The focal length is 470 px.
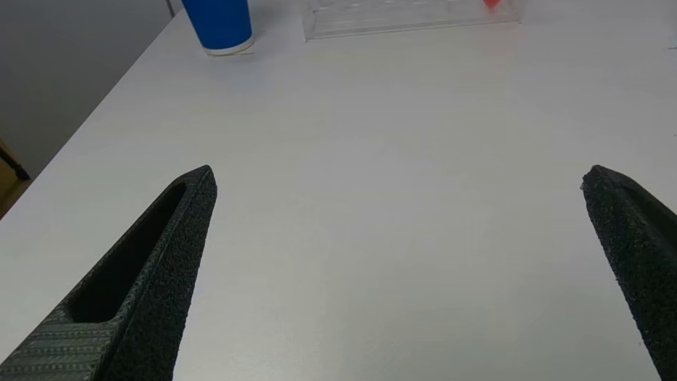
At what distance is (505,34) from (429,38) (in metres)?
0.080

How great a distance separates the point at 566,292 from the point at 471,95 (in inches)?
8.33

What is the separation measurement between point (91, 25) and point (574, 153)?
2.410 feet

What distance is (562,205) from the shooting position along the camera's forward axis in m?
0.287

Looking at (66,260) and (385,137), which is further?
(385,137)

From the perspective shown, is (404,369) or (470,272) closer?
(404,369)

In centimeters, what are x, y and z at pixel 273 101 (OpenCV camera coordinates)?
(-6.0, -8.3, 44.1)

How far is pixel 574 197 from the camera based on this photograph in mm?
290

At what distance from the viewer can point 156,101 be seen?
47.5cm

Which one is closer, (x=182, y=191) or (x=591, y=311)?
(x=182, y=191)

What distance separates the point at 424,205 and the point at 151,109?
29.8 cm

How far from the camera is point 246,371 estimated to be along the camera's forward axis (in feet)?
0.763

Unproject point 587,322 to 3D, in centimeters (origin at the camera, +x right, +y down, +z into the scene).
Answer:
(12.4, 6.6, 22.5)

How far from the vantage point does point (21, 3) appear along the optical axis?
733 mm

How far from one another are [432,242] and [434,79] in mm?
205

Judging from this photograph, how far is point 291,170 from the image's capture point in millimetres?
354

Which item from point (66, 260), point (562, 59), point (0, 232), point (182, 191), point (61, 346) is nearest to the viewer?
point (61, 346)

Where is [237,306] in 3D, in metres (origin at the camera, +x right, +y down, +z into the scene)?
(-0.056, 0.065, 0.264)

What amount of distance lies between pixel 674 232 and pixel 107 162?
40.7 cm

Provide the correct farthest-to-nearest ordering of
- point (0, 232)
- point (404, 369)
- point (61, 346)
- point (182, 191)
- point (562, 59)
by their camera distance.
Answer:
1. point (562, 59)
2. point (0, 232)
3. point (404, 369)
4. point (182, 191)
5. point (61, 346)

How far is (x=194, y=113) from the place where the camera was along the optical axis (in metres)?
0.442

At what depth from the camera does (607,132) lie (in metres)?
0.337

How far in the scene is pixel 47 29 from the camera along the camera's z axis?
0.759 metres
